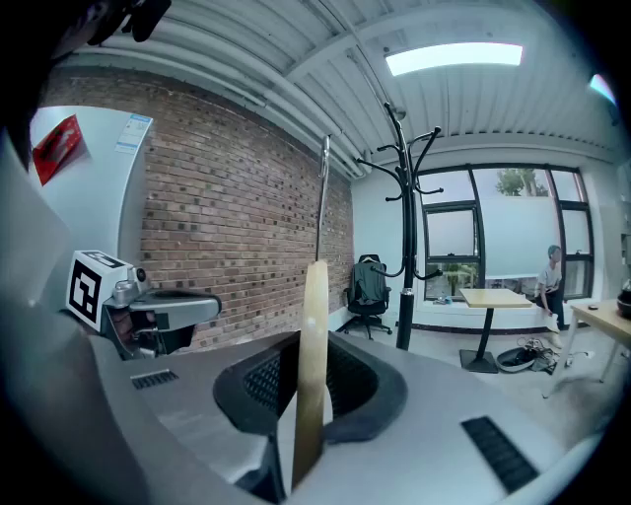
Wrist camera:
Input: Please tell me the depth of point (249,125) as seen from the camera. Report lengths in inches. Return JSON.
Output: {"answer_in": 40.8}
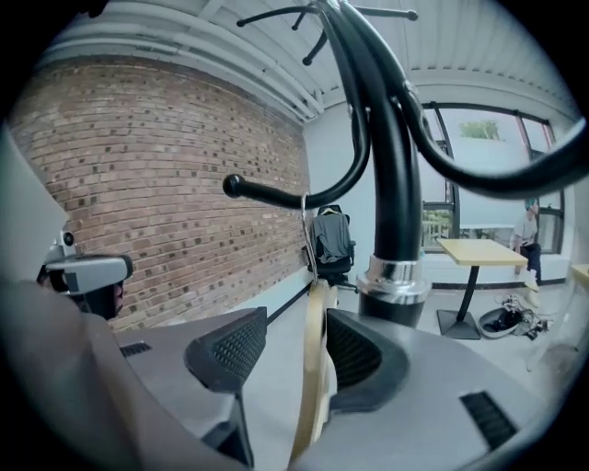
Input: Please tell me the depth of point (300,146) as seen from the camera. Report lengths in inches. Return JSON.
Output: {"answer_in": 72.6}
